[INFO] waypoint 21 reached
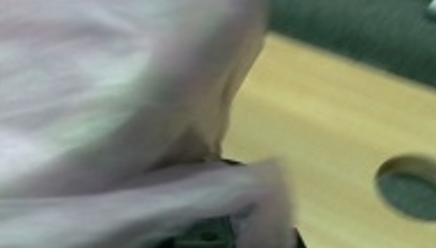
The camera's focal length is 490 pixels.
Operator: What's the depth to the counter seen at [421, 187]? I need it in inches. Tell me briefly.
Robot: 11.9 inches.
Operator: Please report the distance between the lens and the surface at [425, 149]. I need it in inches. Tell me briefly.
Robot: It's about 12.5 inches away.
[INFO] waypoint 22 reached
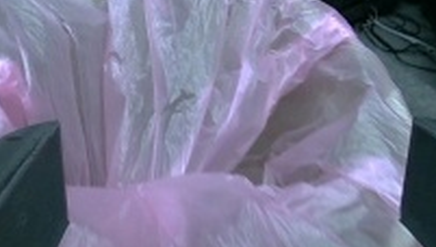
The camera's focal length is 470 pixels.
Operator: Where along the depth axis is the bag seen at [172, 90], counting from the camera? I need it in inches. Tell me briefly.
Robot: Approximately 8.0 inches.
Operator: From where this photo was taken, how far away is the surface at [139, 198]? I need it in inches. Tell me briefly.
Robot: About 5.9 inches.
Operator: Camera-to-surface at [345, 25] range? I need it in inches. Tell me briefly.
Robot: Roughly 8.8 inches.
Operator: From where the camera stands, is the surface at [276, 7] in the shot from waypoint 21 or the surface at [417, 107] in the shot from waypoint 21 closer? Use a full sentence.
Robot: The surface at [417, 107] in the shot from waypoint 21 is closer to the camera.
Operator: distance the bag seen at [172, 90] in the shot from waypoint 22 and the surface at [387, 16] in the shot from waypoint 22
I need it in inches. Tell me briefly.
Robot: About 79.2 inches apart.
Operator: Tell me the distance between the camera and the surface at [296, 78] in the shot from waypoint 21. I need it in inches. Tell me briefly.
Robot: Around 14.4 inches.
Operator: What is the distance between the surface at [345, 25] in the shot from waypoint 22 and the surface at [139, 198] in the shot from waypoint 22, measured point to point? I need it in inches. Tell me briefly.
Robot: My estimate is 5.2 inches.
